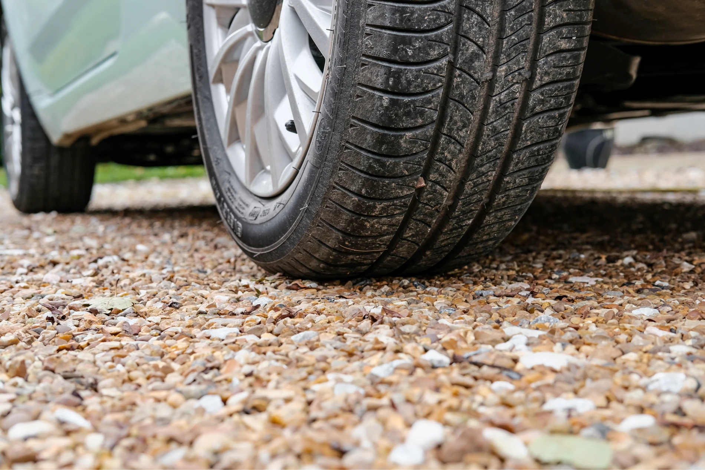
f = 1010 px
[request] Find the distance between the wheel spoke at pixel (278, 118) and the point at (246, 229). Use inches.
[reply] 4.4
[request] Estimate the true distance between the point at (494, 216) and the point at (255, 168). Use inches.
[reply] 9.9
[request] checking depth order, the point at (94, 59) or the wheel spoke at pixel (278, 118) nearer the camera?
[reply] wheel spoke at pixel (278, 118)
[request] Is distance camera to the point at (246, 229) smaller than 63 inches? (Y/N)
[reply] Y
